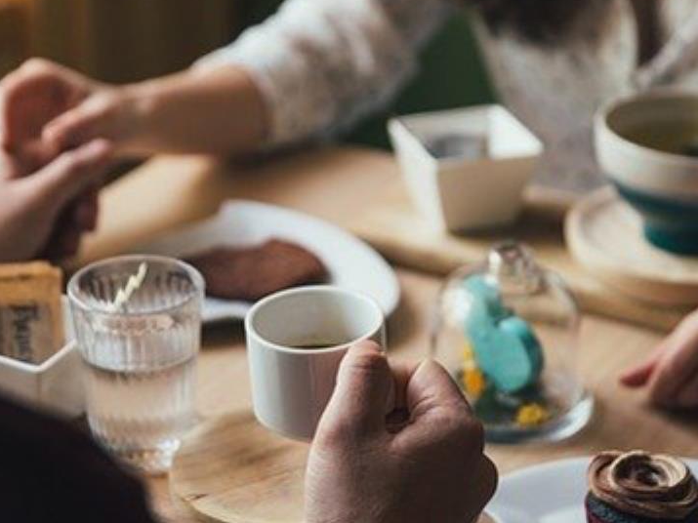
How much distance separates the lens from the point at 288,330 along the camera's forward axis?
113cm

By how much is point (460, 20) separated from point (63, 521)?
1.89 m

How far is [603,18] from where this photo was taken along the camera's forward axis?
1777mm

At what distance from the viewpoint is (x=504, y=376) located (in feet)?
4.11

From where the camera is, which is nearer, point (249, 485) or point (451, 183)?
point (249, 485)

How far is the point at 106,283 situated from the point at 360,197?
1.36 ft

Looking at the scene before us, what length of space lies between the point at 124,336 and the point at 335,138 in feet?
2.43

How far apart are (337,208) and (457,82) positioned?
1031 millimetres

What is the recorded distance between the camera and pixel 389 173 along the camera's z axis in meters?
1.65

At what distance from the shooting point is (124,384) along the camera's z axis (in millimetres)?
1160

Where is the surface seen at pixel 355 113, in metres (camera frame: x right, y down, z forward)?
(0.01, -0.16, 1.76)

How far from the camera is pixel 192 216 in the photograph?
156 centimetres

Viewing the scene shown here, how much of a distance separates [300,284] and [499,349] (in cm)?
20

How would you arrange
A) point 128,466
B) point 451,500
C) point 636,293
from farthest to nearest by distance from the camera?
point 636,293 > point 128,466 > point 451,500

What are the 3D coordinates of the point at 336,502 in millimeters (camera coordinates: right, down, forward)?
(-8, 146, 956)

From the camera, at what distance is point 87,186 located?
1.47m

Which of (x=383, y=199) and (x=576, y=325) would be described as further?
(x=383, y=199)

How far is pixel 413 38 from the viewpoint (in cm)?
178

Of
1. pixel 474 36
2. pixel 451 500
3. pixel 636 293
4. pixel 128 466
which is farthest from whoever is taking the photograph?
pixel 474 36

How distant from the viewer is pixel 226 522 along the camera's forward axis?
105 cm

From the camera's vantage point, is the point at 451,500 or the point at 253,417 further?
the point at 253,417

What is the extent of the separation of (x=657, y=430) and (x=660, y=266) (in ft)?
0.71

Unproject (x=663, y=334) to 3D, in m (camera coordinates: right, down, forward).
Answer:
(0.27, 0.06, 1.37)
